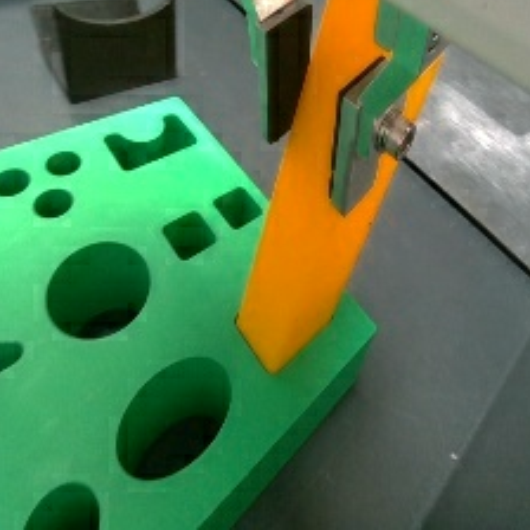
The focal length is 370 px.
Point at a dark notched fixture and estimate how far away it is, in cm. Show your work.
Position in the image: (114, 43)
Opposite edges: (49, 55), (173, 39)
Span in pixels = sqrt((173 - 49)**2 + (55 - 39)**2) = 125 px
Actual span ~ 14.0 cm
Distance from the camera = focal length * actual span / span in pixels = 370 * 14.0 / 125 = 41.4 cm
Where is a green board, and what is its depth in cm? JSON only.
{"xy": [233, 285], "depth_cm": 22.3}
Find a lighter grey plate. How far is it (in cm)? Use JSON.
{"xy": [495, 162], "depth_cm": 38.7}
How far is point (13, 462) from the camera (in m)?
0.151
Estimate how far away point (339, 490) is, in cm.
21.6
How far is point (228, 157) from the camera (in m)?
0.292
